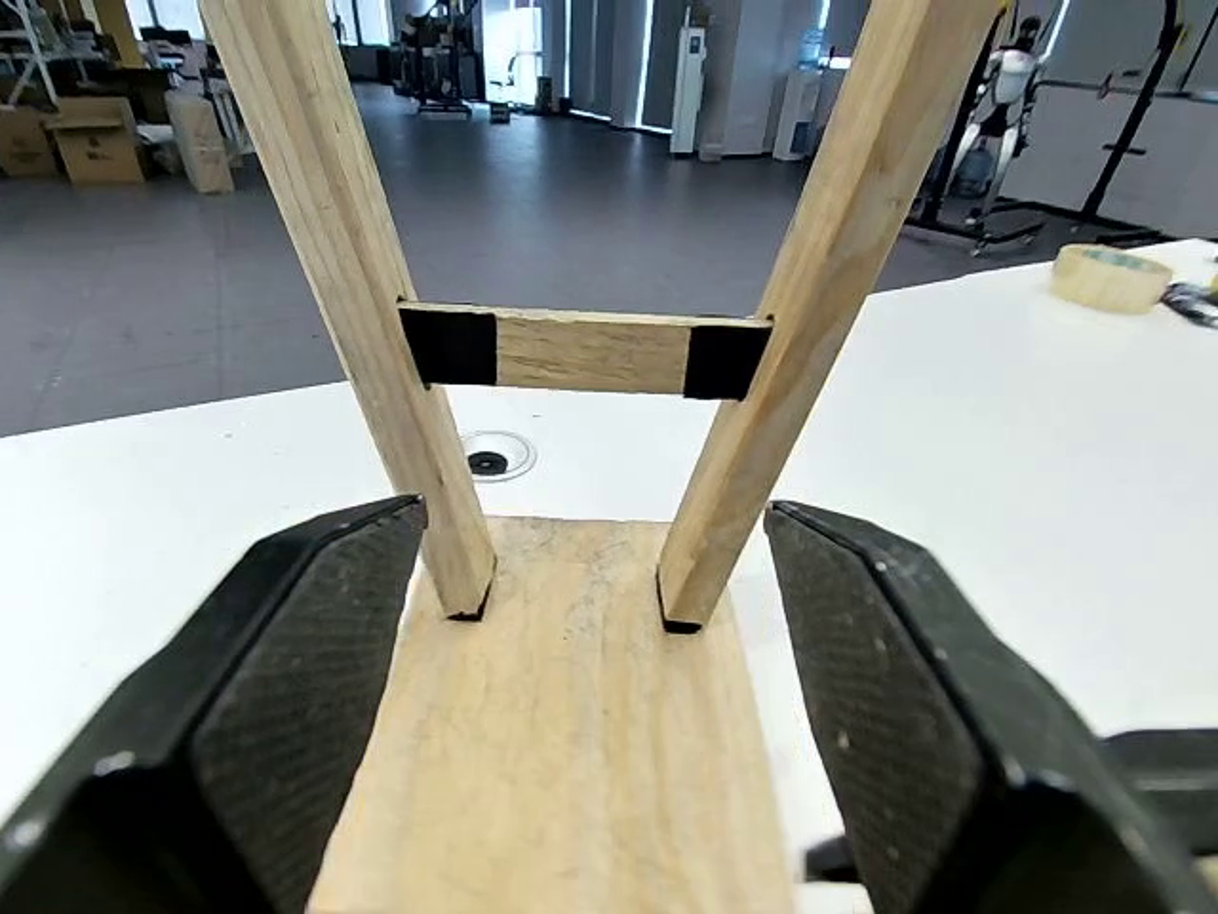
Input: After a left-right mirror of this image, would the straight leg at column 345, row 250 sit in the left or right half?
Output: Right.
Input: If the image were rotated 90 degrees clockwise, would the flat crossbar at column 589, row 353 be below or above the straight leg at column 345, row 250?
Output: Below.
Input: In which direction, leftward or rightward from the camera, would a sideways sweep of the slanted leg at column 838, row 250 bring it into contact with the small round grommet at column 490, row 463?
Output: Leftward.
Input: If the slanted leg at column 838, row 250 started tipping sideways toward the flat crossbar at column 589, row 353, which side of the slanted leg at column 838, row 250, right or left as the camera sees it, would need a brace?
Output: Left.
